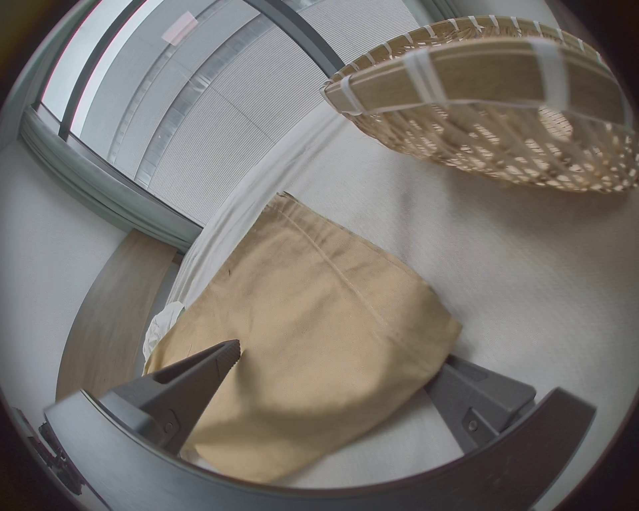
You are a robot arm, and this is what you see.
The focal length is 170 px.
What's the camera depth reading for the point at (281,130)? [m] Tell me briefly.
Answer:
Roughly 0.882 meters from the viewpoint.
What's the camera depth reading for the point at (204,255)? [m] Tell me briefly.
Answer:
Roughly 0.472 meters from the viewpoint.
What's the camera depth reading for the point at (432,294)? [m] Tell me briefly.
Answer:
Roughly 0.067 meters from the viewpoint.
